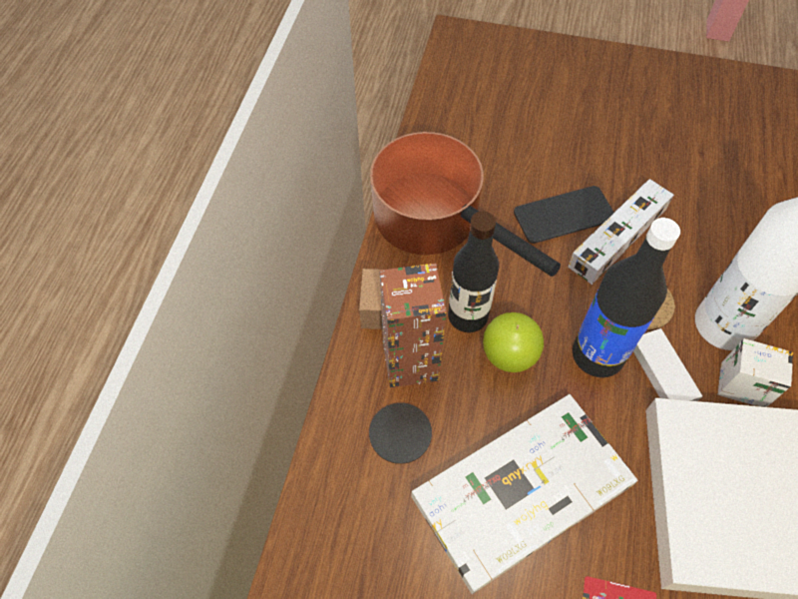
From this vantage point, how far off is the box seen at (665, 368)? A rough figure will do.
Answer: The box seen at (665, 368) sits about 98 cm away.
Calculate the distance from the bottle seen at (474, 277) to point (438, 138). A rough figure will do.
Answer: Around 30 cm, point to point.
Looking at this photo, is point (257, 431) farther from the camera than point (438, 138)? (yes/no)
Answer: Yes
